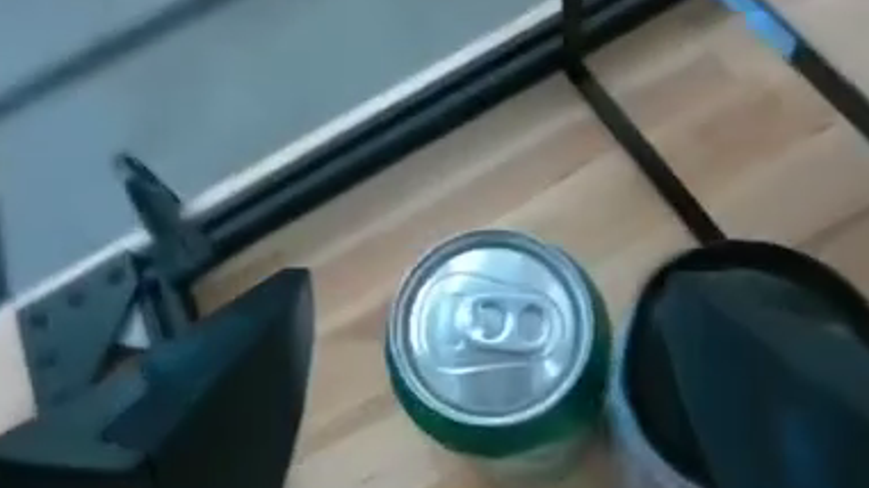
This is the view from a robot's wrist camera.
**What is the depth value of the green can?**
20.1 centimeters

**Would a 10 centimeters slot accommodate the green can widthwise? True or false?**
true

